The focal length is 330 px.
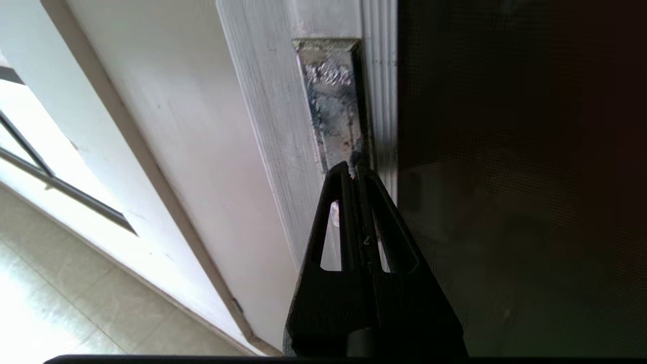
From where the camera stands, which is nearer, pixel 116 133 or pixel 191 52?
pixel 191 52

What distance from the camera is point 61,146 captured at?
4.326 feet

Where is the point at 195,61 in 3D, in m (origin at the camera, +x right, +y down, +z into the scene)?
(-0.182, -0.169, 0.463)

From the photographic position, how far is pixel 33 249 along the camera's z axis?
2137mm

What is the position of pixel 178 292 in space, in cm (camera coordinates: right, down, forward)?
(-65.3, 49.9, 145.8)

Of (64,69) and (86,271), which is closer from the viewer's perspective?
(64,69)

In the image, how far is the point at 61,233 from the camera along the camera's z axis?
2226mm

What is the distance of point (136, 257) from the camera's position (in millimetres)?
1502

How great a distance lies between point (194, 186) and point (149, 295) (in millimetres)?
1337

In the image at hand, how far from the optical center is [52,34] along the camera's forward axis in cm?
60.5

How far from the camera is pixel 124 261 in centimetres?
175.4

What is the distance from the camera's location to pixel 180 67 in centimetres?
49.2

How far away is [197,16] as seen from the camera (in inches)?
15.98

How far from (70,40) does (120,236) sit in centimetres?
108.0

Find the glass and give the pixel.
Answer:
(505, 176)

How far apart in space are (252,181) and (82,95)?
450 mm

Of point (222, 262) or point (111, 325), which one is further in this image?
point (111, 325)

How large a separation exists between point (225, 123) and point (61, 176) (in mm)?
1702

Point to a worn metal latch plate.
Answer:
[331,100]
